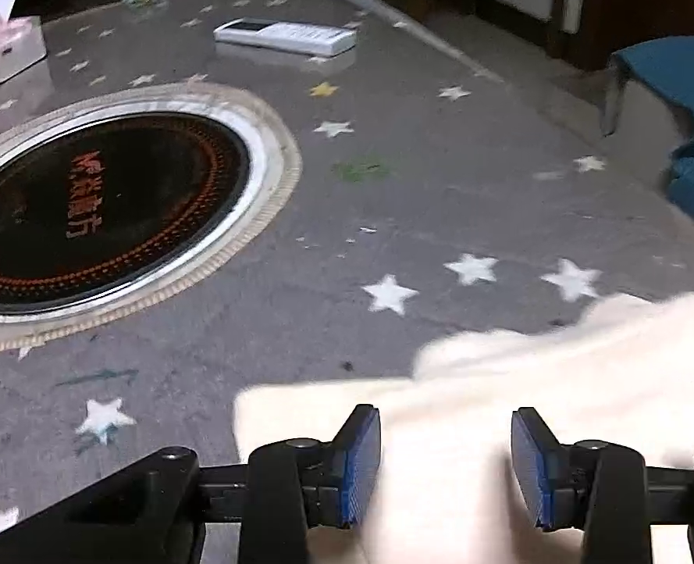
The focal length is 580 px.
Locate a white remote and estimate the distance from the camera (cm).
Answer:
(286, 36), 53.5 cm

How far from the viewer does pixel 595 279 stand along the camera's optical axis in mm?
274

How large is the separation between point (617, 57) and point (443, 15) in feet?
6.674

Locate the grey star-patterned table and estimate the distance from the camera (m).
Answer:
(411, 167), 0.361 m

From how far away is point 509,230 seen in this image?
0.308m

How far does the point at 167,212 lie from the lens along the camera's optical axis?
344 millimetres

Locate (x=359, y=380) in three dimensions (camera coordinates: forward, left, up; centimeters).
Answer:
(23.7, -0.5, -4.0)

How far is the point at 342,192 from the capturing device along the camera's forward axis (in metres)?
0.343

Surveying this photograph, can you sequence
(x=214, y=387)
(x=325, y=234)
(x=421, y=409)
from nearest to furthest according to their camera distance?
(x=421, y=409) < (x=214, y=387) < (x=325, y=234)

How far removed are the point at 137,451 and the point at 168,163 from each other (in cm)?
23.3

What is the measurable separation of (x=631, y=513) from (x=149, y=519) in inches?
2.75

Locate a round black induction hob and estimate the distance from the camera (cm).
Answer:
(99, 214), 34.9 cm

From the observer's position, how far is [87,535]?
69mm

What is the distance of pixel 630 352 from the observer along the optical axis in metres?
0.208

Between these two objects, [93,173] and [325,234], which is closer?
[325,234]

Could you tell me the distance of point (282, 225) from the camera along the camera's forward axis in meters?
0.322

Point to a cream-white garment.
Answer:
(599, 377)

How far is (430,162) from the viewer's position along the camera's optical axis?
14.39 inches

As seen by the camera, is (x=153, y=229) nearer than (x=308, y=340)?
No

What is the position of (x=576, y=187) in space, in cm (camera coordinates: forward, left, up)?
(34.1, -14.3, 6.0)

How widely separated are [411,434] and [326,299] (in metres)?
0.101
